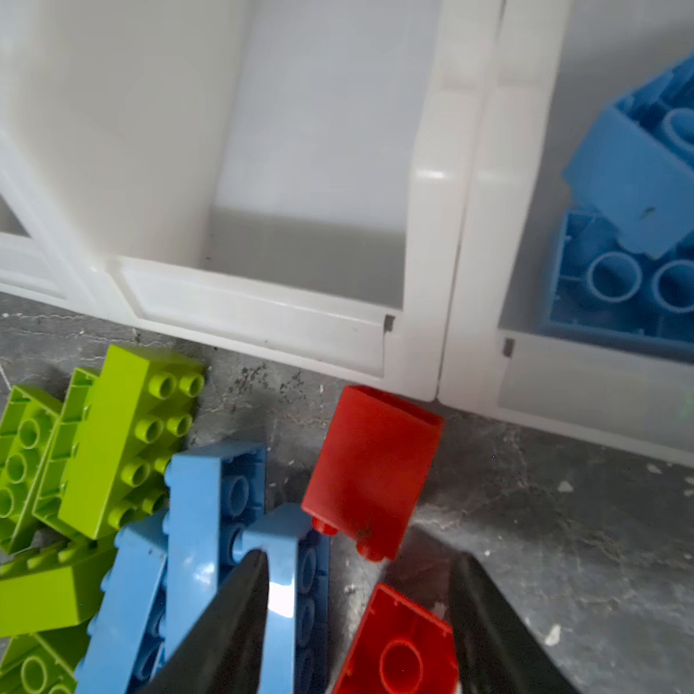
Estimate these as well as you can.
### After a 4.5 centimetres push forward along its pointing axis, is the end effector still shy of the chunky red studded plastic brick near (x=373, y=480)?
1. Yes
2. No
2. No

